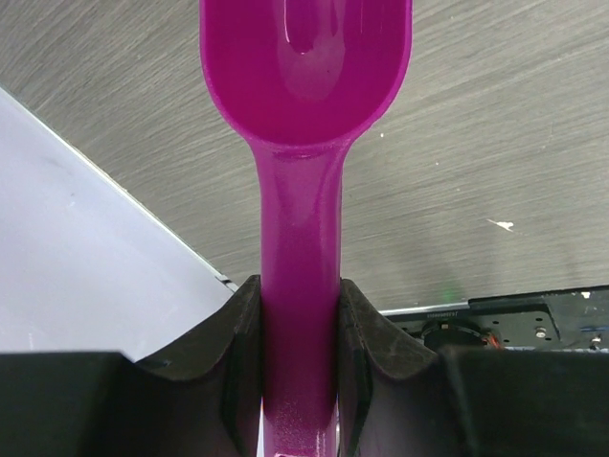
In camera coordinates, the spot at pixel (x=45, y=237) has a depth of 42.9 cm.
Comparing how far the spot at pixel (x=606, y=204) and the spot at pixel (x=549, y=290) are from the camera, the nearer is the spot at pixel (x=606, y=204).
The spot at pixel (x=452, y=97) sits 25.7 cm from the camera.
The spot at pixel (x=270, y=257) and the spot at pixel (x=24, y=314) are 39.4 cm apart.
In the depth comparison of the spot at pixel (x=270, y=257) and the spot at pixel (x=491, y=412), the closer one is the spot at pixel (x=491, y=412).
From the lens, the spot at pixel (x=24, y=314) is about 39.8 cm away.
